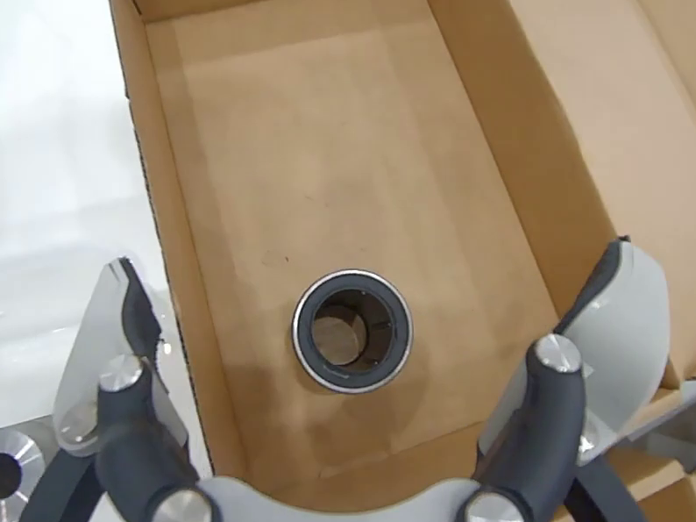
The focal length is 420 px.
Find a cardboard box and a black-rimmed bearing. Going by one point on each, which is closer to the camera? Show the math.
Cardboard box: pixel (431, 89), depth ≈ 28.8 cm
Black-rimmed bearing: pixel (354, 331), depth ≈ 23.7 cm
Depths: 23.7 < 28.8
Closer to the camera: black-rimmed bearing
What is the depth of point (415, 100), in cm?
28.4
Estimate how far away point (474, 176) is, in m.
0.275
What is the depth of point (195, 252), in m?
0.241
